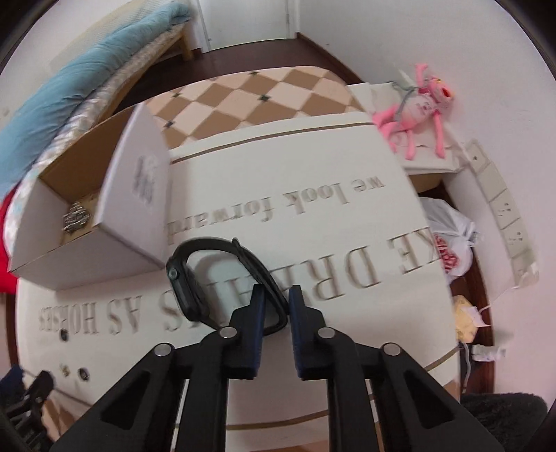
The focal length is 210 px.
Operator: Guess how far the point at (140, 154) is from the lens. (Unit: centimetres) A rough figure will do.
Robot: Estimated at 12 centimetres.
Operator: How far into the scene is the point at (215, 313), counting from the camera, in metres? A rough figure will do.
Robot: It's roughly 0.13 metres from the lens.
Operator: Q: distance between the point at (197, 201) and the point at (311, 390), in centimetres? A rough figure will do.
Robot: My estimate is 16 centimetres.
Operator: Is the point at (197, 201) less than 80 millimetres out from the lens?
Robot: Nope.
